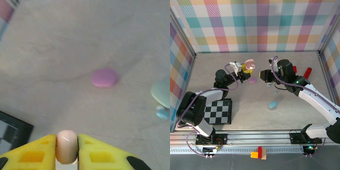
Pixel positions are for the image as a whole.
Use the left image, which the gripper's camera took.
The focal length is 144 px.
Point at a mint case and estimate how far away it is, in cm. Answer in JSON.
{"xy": [168, 94], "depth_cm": 26.0}
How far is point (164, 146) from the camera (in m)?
0.258
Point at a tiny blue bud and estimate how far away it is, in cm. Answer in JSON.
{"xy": [162, 115], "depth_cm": 26.6}
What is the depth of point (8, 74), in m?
0.532
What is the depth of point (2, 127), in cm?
39.7
